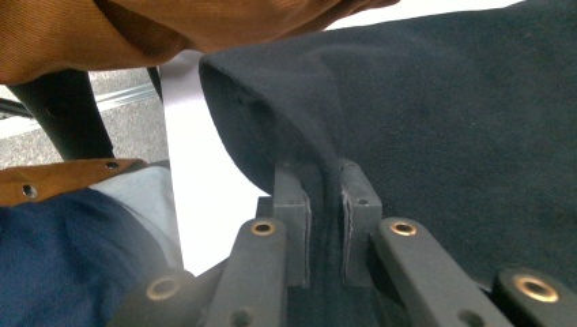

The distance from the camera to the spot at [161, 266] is 0.241 meters.
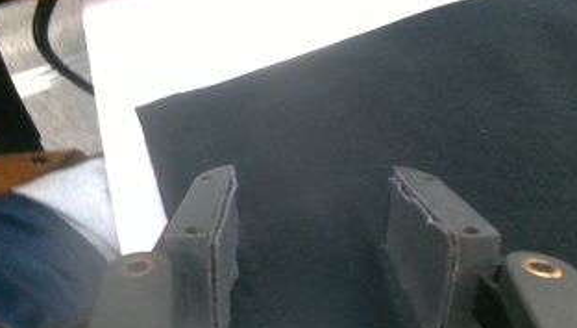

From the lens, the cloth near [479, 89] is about 0.180 meters away.
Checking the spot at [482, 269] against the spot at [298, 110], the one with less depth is the spot at [482, 269].
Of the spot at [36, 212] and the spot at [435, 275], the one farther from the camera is the spot at [36, 212].
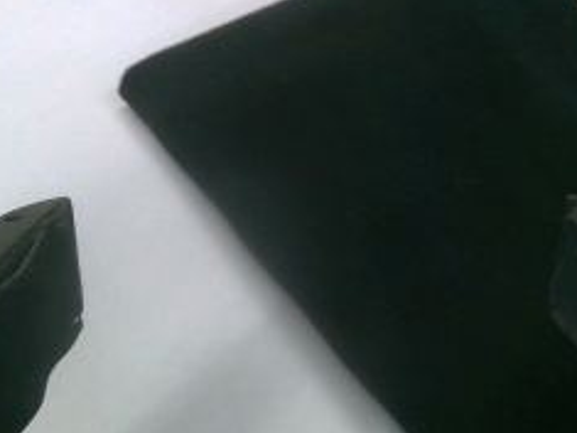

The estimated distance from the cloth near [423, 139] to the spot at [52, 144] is 0.139 meters.
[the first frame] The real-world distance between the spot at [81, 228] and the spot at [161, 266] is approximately 0.073 meters.
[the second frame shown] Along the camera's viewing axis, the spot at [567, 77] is 0.182 meters out.
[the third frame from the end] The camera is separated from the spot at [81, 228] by 0.241 meters.
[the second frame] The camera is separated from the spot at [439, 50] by 0.193 meters.
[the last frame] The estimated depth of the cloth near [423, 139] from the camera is 0.197 meters.
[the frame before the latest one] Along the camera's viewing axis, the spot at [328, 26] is 0.218 meters out.
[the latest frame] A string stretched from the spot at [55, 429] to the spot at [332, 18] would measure 0.176 meters.
